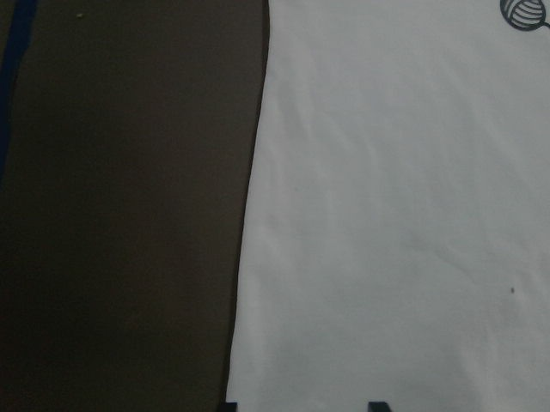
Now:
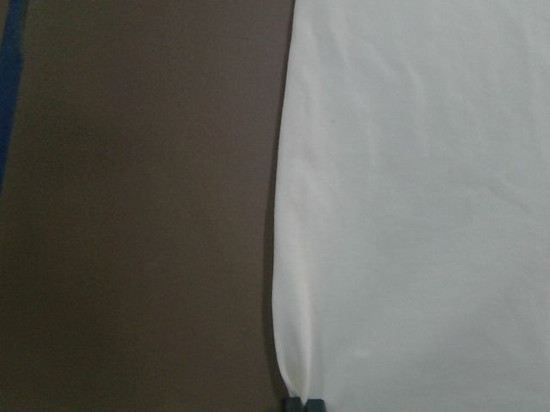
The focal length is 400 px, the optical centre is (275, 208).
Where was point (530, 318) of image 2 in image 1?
[468, 374]
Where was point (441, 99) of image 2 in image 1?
[394, 171]
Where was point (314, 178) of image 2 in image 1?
[277, 244]
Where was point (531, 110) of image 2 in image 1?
[475, 180]
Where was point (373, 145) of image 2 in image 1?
[331, 213]
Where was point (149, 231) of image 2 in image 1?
[123, 294]
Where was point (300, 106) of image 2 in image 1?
[266, 176]
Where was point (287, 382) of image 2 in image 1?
out of view
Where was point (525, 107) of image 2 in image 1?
[470, 178]
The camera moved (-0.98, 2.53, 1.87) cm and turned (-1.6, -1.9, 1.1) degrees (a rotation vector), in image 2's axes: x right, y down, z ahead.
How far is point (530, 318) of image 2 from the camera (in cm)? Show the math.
In image 1: (468, 374)
Lens distortion: small
Corrected for the turn = (468, 374) rotated by (1.6, 1.9, -1.1) degrees = (485, 360)
Disparity in x = 485 - 530 = -45 px
Pixels from centre = 485 - 275 = 210 px
Depth = (focal length × move right - pixels from centre × move ahead) / disparity = (400 × (-0.98) - 210 × 1.87) / (-45) = (-392 - 392.7) / (-45) = -784.7 / (-45) = 17.4 cm
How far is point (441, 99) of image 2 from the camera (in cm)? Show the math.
In image 1: (394, 171)
Lens distortion: small
Corrected for the turn = (394, 171) rotated by (1.6, 1.9, -1.1) degrees = (408, 157)
Disparity in y = 157 - 99 = 58 px
Pixels from centre = 157 - 208 = -51 px
Depth = (focal length × move down - pixels from centre × move ahead) / disparity = (400 × 2.53 - (-51) × 1.87) / 58 = (1012 - (-95.37)) / 58 = 1107.37 / 58 = 19.1 cm
